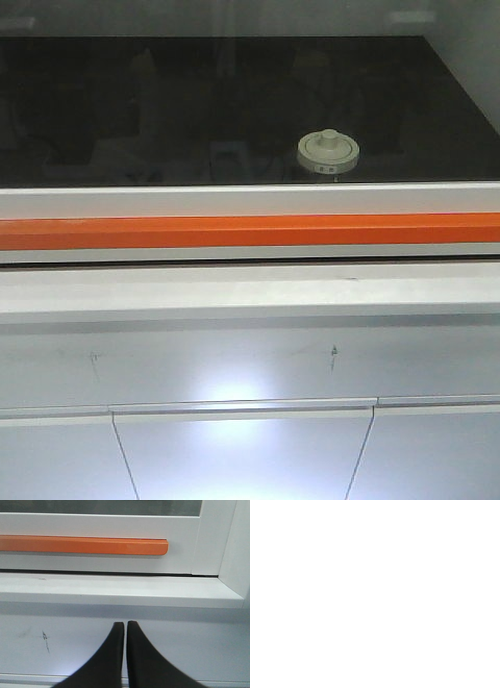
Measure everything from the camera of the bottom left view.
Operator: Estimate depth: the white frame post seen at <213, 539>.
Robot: 33.8 centimeters
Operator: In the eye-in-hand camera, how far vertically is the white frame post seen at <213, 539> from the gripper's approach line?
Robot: 2.8 centimeters up
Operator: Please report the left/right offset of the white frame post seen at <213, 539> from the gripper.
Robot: 15.6 centimeters right
